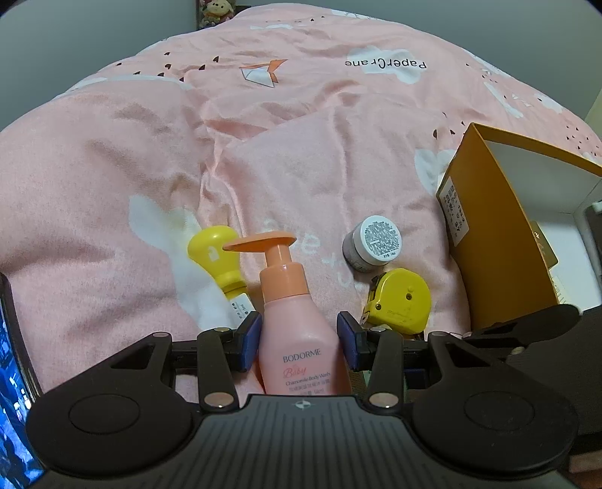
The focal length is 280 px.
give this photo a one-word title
grasping
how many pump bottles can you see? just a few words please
just one
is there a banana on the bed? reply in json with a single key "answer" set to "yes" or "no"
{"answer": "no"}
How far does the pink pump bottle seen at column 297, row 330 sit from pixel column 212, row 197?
14.8 cm
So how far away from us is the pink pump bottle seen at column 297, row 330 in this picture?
13.1 cm
